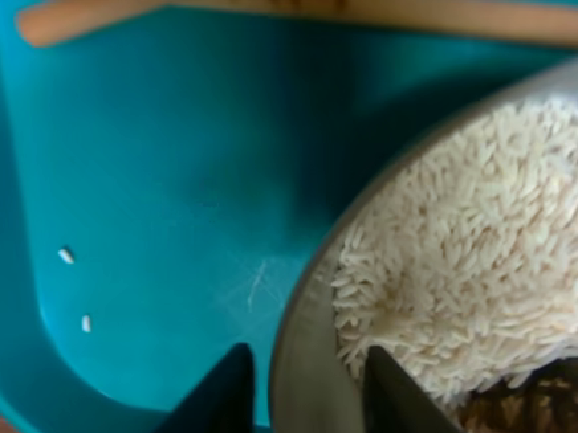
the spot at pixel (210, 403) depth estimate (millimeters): 67
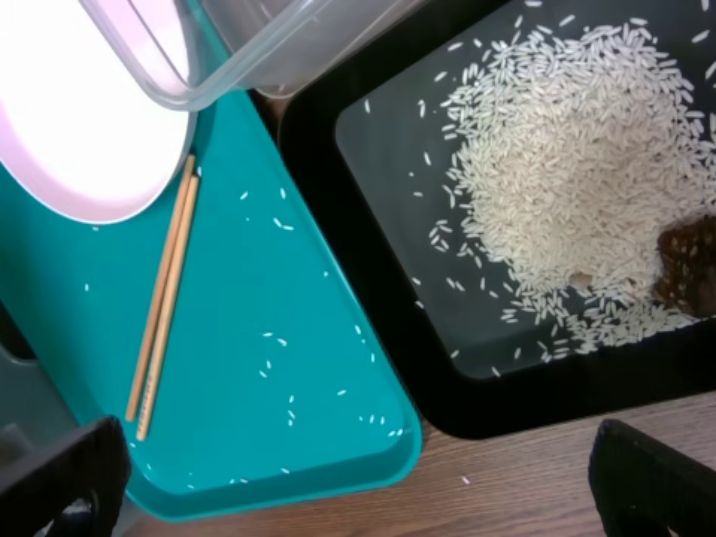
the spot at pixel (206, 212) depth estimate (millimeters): 301
